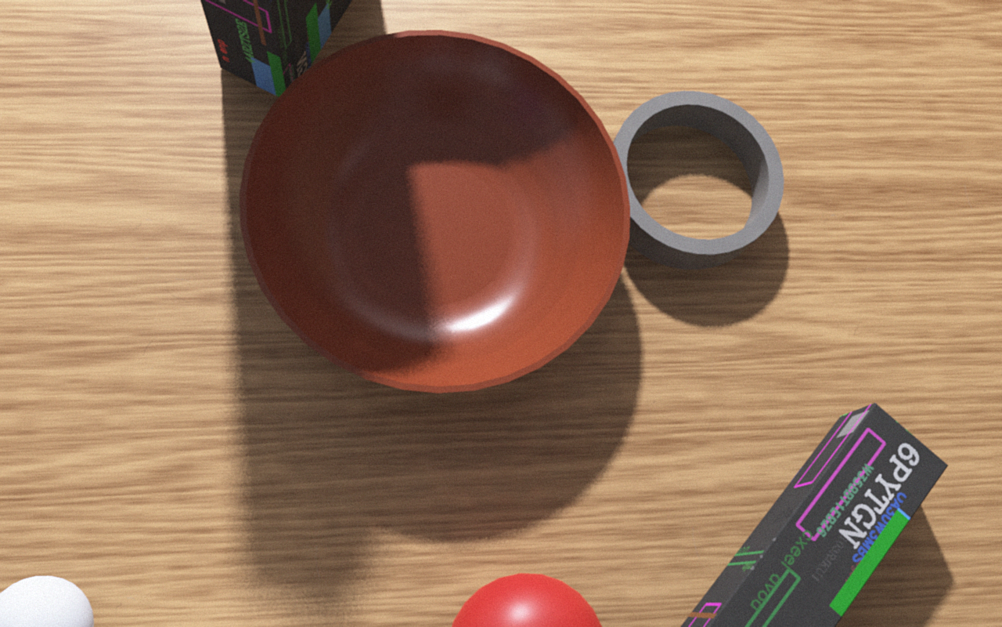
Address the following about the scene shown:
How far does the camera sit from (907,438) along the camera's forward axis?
45.1cm

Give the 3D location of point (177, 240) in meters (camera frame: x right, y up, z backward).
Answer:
(-0.161, 0.036, -0.473)

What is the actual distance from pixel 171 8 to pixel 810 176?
0.36m

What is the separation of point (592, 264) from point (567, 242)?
0.02 metres

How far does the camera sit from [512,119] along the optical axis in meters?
0.49

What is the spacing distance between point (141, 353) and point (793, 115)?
37.0 cm

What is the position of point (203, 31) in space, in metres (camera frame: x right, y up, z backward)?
(-0.158, 0.150, -0.506)

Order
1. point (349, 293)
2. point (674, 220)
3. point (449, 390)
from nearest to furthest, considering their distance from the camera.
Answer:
point (449, 390)
point (349, 293)
point (674, 220)

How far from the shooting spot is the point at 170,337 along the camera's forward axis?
1.505ft

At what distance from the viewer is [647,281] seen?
49.7 cm

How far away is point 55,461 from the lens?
0.44m

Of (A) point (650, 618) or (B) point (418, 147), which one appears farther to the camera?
(B) point (418, 147)

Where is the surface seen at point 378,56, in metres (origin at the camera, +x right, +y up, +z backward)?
(-0.061, 0.128, -0.473)

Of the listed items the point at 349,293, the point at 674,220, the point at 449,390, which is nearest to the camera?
the point at 449,390

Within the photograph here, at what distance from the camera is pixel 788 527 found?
431 millimetres

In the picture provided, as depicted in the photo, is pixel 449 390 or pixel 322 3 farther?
pixel 322 3

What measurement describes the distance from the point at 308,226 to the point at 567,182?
0.13 metres

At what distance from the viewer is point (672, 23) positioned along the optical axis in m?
0.54

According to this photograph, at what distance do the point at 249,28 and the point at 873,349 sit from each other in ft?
1.16

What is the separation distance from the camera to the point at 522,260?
487 mm

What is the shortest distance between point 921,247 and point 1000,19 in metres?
0.17

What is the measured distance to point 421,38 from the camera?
472mm
